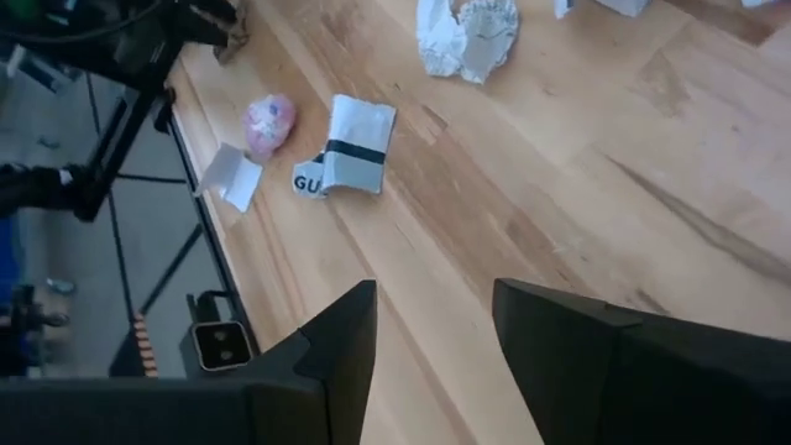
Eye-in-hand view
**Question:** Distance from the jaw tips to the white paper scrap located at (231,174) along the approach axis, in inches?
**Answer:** 11.4 in

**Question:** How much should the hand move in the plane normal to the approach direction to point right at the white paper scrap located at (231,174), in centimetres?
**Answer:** left 17.4 cm / down 3.5 cm

